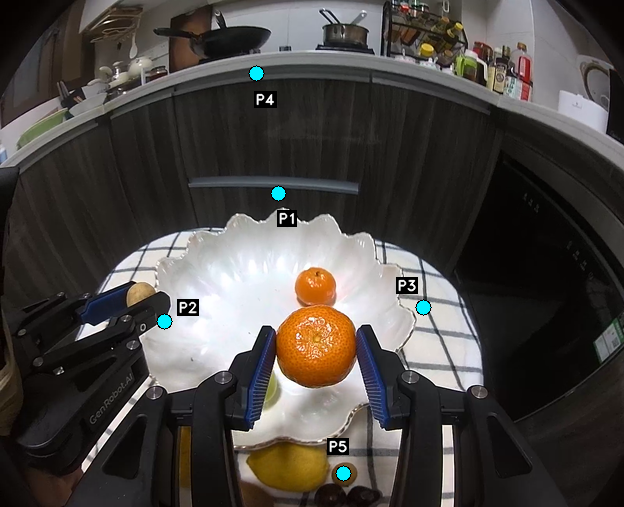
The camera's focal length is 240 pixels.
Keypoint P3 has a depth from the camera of 0.298 m.
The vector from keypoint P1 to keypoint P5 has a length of 0.734 m.
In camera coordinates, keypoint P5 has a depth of 0.144 m.
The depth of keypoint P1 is 0.737 m.
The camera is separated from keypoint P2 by 0.227 m.
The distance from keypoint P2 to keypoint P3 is 0.322 m.
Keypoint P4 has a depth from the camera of 0.474 m.
